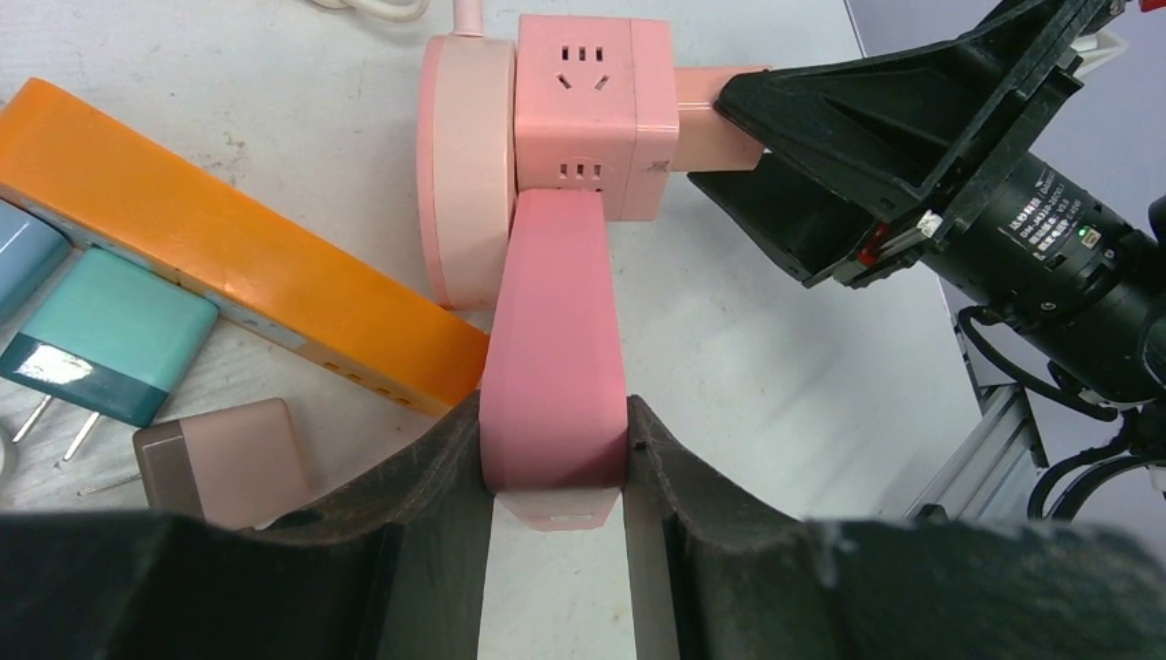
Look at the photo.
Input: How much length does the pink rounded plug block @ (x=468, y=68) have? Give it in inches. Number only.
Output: 3.6
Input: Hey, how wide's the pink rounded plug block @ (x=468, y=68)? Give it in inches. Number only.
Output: 1.2
